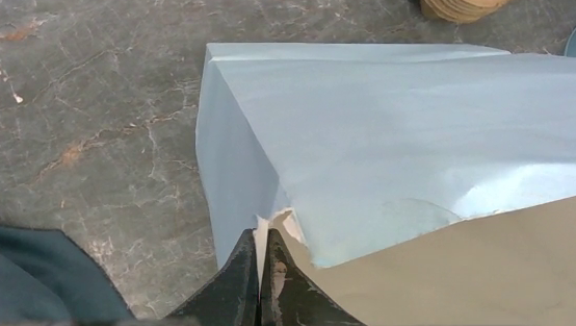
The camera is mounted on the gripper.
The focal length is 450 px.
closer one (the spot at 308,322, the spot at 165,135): The spot at 308,322.
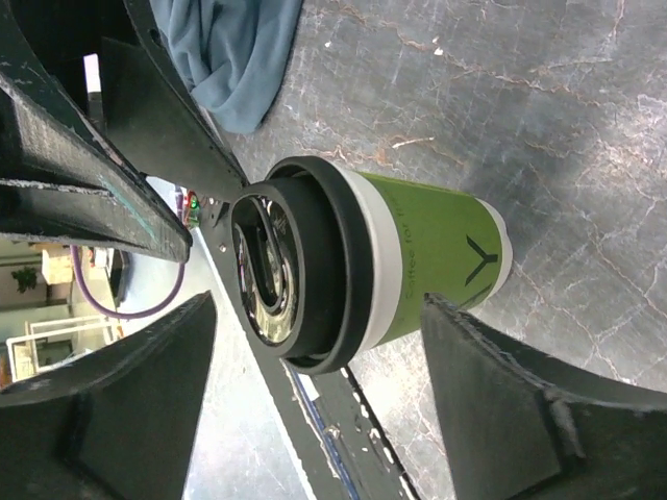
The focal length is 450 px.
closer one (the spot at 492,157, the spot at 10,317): The spot at 492,157.
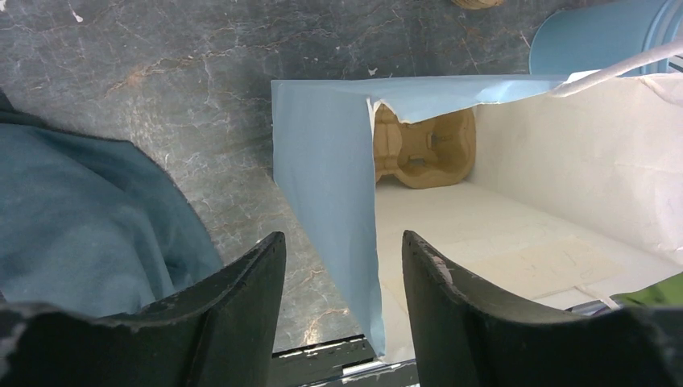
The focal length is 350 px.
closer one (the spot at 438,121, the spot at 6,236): The spot at 6,236.
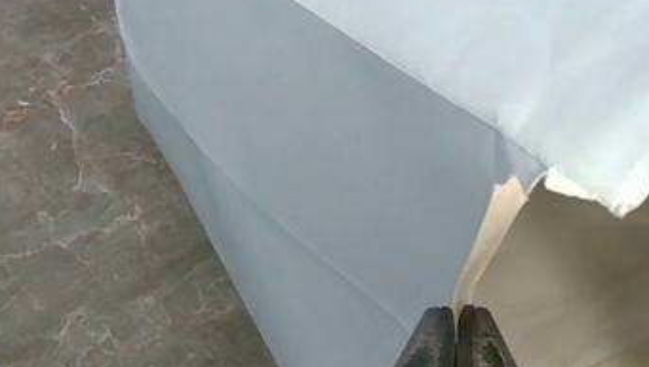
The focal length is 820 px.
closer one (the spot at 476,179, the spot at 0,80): The spot at 476,179.
